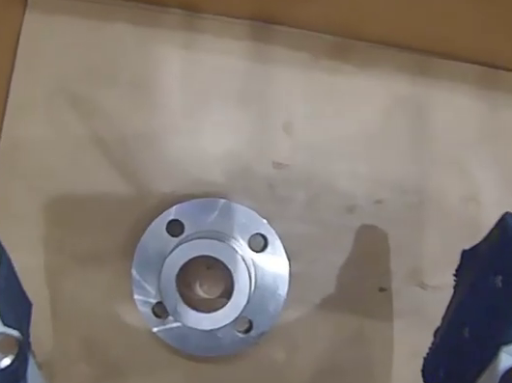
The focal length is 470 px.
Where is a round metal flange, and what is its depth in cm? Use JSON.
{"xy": [211, 268], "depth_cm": 16.0}
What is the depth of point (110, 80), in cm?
17.2
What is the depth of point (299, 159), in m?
0.17
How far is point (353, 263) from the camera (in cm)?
16.6
